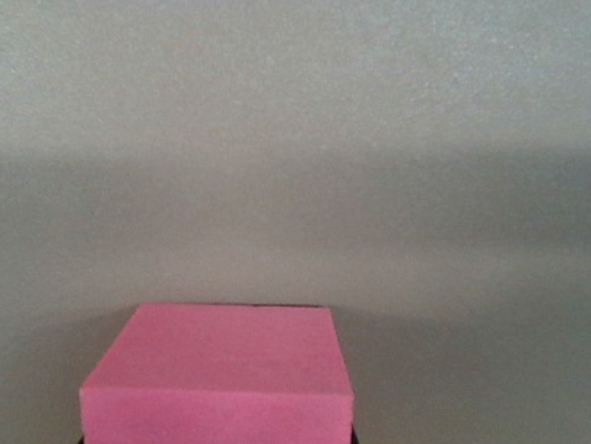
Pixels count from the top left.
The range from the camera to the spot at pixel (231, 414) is 11.6 cm.
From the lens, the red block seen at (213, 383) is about 11.8 cm away.
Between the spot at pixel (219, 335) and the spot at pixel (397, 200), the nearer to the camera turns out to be the spot at pixel (219, 335).
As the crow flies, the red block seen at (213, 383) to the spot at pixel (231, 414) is 0.7 cm.
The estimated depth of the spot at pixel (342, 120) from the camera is 16.9 cm.
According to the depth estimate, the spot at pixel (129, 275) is 16.9 cm from the camera.
